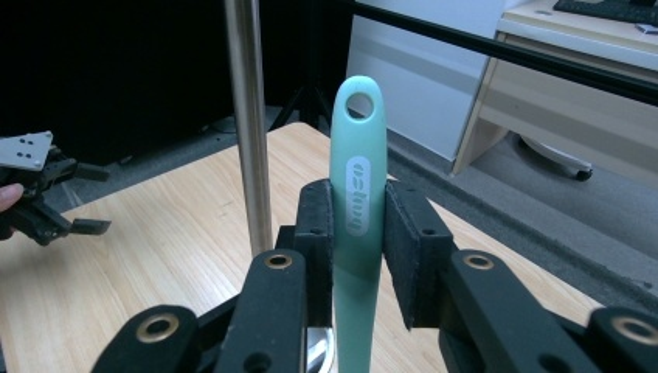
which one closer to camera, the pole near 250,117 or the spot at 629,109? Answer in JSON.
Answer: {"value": "pole near 250,117"}
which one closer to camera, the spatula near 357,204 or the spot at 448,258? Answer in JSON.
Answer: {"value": "spot at 448,258"}
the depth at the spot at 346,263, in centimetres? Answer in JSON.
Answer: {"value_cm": 11.2}
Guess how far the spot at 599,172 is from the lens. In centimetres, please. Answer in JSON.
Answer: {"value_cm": 173.5}
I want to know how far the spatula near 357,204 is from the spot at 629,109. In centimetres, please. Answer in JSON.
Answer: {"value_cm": 139.7}
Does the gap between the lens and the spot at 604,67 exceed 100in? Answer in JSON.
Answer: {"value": false}
